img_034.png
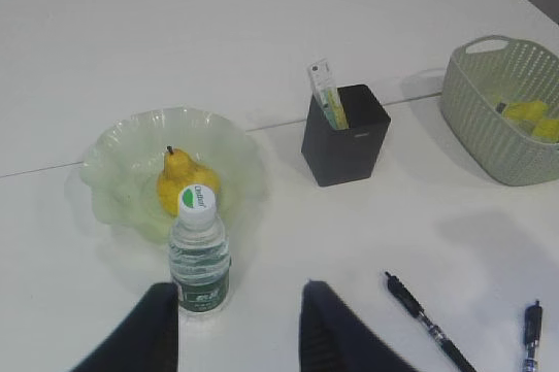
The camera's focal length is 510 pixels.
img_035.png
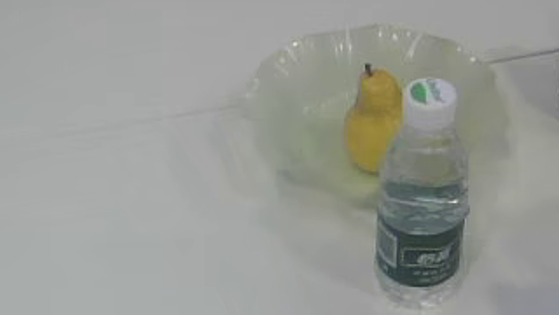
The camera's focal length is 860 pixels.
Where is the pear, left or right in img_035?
right
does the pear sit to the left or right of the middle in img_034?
left
